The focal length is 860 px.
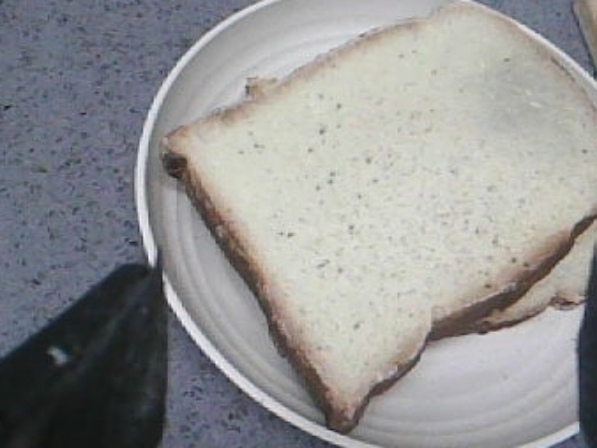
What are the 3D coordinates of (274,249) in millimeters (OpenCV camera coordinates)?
(-7, 8, 277)

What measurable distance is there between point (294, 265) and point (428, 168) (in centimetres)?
5.6

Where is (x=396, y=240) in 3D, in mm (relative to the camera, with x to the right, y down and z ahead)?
(31, 5, 279)

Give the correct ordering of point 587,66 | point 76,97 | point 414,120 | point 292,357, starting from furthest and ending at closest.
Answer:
point 587,66, point 76,97, point 414,120, point 292,357

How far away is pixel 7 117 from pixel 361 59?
0.134 metres

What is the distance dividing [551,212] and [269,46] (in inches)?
5.36

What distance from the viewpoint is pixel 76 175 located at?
1.066ft

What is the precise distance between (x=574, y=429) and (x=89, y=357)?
0.742 ft

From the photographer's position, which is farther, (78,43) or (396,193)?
(78,43)

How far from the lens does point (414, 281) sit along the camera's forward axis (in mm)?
274

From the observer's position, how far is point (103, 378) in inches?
3.64

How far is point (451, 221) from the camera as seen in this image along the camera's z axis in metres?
0.282

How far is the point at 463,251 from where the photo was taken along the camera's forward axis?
0.279 meters

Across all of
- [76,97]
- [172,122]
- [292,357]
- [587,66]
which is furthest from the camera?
[587,66]

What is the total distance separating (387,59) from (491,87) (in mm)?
39

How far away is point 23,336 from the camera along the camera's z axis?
29.5 cm

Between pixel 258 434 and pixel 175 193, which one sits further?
pixel 175 193

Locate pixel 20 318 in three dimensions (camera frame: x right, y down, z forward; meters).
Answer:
(-0.089, 0.029, 0.297)

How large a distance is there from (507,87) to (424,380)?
0.107 m

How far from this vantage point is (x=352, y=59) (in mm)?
305

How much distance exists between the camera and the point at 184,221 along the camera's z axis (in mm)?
314

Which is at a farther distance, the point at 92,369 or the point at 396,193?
the point at 396,193

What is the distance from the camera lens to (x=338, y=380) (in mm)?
262
